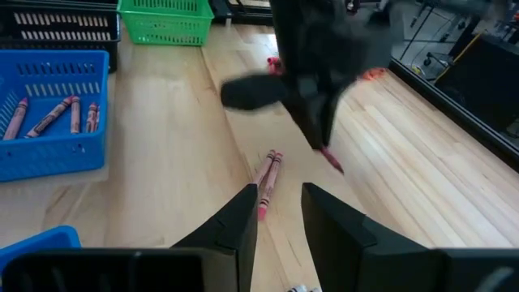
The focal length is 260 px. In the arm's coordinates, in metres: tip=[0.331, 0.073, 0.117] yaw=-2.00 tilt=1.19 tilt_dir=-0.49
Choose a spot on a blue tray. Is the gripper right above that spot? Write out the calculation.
Blue tray: at (44, 75)
Going straight down, the gripper lands: below the image
Error right in the image ≈ -0.248 m
Error up in the image ≈ 0.211 m
Image right, in the arm's axes = (cos(yaw), sin(yaw)) = (cos(-2.00), sin(-2.00)) = (-0.416, -0.909)
Image up, in the arm's axes = (-sin(yaw), cos(yaw)) = (0.909, -0.416)
Move = error right × image right + error up × image up = -0.248 × (-0.416, -0.909) + 0.211 × (0.909, -0.416) = (0.295, 0.138) m
Target = tip + move = (0.331, 0.073) + (0.295, 0.138) = (0.626, 0.211) m
Length of the move = √(0.295² + 0.138²) = 0.326 m
Lined up (within 0.02 m)? 0.326 ≥ 0.02, so no
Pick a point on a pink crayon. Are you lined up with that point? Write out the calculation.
Pink crayon: at (276, 163)
Going straight down, the gripper lands: below the image
Error right in the image ≈ 0.030 m
Error up in the image ≈ 0.141 m
Image right, in the arm's axes = (cos(yaw), sin(yaw)) = (cos(-2.00), sin(-2.00)) = (-0.416, -0.909)
Image up, in the arm's axes = (-sin(yaw), cos(yaw)) = (0.909, -0.416)
Move = error right × image right + error up × image up = 0.030 × (-0.416, -0.909) + 0.141 × (0.909, -0.416) = (0.116, -0.086) m
Target = tip + move = (0.331, 0.073) + (0.116, -0.086) = (0.447, -0.013) m
Length of the move = √(0.116² + (-0.086)²) = 0.144 m
Lined up (within 0.02 m)? 0.144 ≥ 0.02, so no
